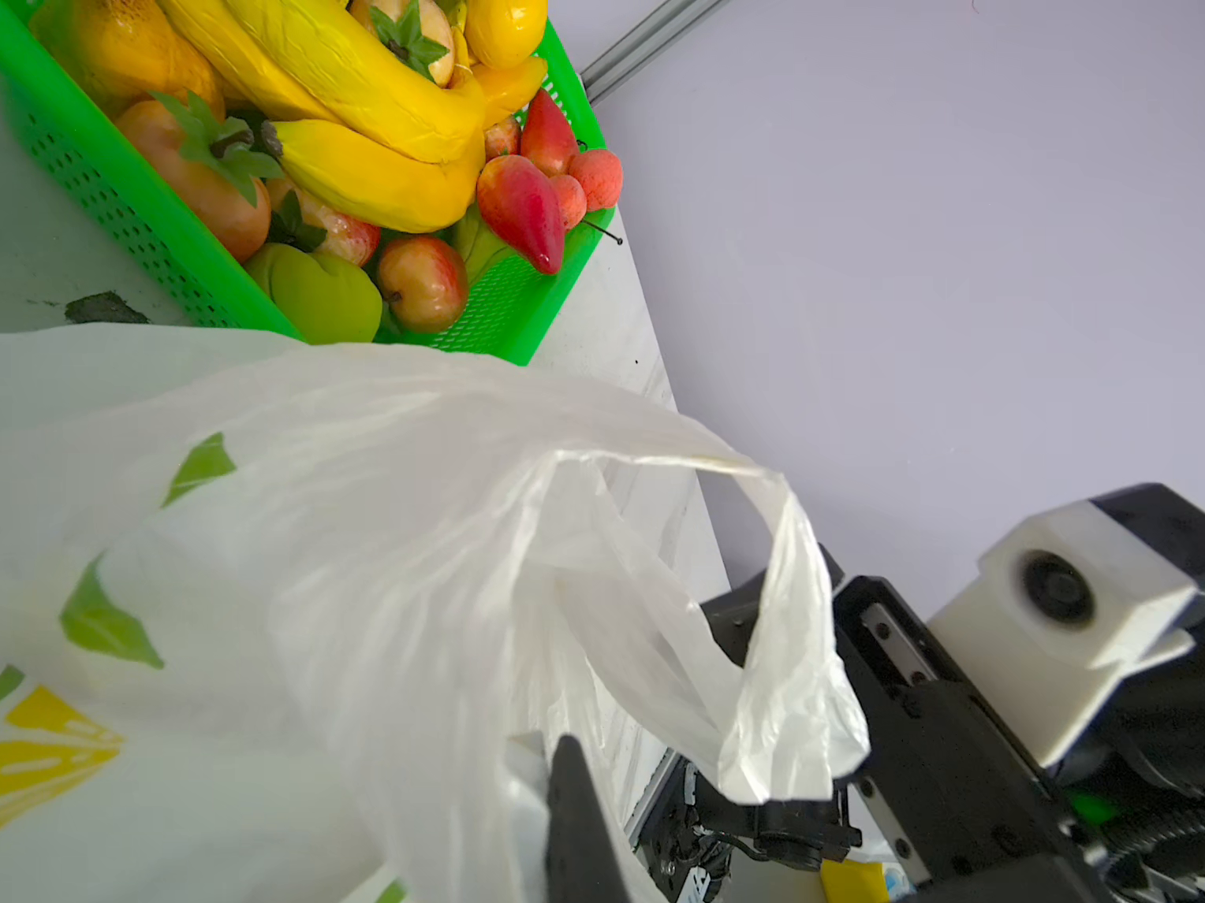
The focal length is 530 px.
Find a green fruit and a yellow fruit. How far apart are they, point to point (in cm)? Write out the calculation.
Green fruit: at (327, 297), depth ≈ 25.2 cm
Yellow fruit: at (501, 50), depth ≈ 36.4 cm
Difference in the image plane ≈ 20.3 cm
Depth difference = 36.4 - 25.2 = 11.2 cm
Distance = √(difference in the image plane² + depth difference²) = √(20.3² + 11.2²) = 23.2 cm
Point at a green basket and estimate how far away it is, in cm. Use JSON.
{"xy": [65, 129], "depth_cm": 16.7}
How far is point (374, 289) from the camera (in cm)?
27.5
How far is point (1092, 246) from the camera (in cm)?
51.5
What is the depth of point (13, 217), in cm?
22.4
